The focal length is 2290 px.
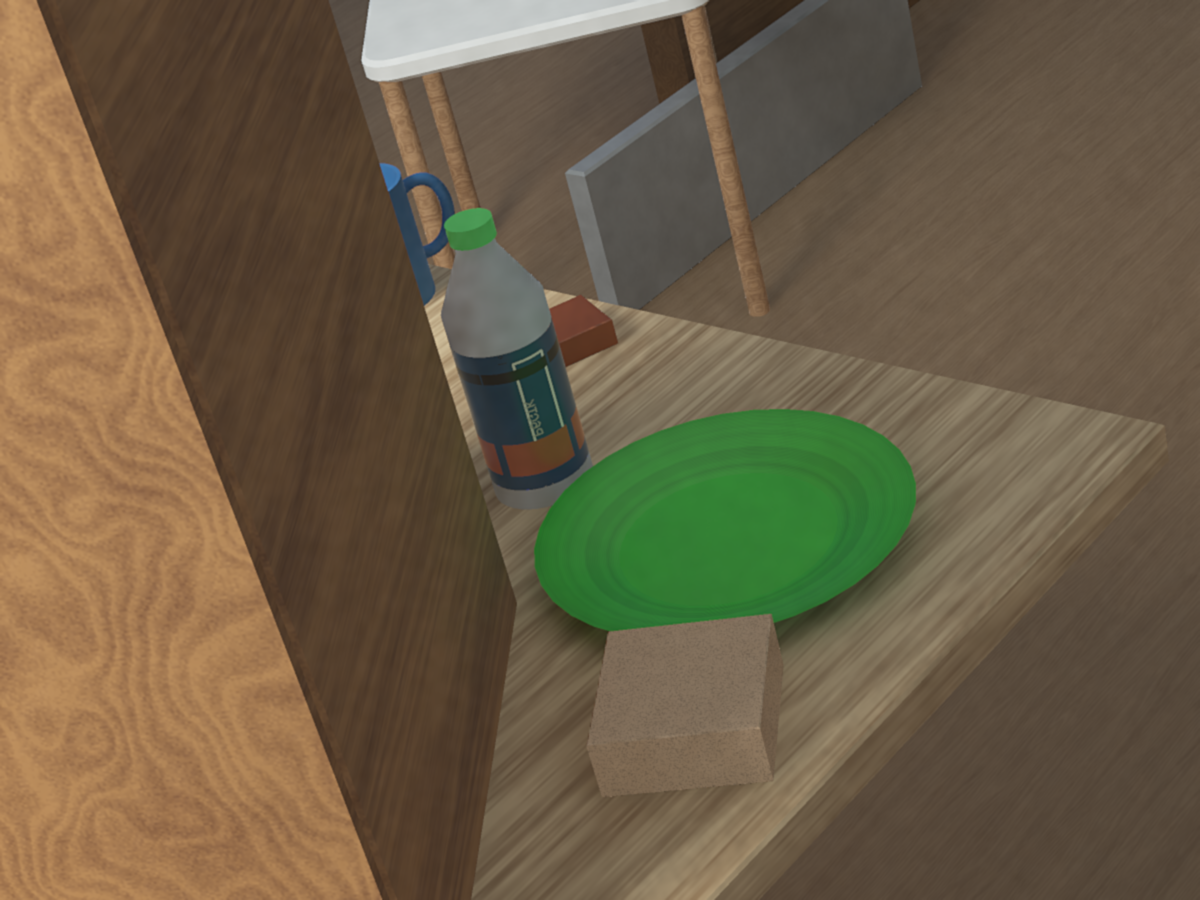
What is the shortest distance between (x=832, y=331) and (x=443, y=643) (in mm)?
1762

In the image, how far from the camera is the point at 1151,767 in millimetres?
2112

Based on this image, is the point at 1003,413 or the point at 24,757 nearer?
the point at 24,757

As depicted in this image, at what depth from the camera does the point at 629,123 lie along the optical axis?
141.48 inches

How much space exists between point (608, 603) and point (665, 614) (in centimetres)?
3.8

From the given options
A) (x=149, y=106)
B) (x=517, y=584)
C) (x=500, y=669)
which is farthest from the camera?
(x=517, y=584)

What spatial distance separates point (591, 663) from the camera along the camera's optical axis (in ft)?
4.347

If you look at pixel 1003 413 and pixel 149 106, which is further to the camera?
pixel 1003 413

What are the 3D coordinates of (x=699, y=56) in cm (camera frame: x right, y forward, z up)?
(12.2, 279.3, 48.1)

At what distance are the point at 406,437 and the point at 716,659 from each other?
0.207 meters

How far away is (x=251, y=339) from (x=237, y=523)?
8.9 cm

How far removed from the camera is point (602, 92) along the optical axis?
372.1 centimetres

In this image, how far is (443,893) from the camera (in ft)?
3.711

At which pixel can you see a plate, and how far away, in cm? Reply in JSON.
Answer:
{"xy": [725, 520], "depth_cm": 140.8}

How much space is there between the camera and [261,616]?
0.958m

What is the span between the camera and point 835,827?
214.3 centimetres

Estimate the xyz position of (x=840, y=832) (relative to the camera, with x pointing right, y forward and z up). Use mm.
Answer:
(225, 2136, -357)

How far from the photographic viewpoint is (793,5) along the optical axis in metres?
3.486
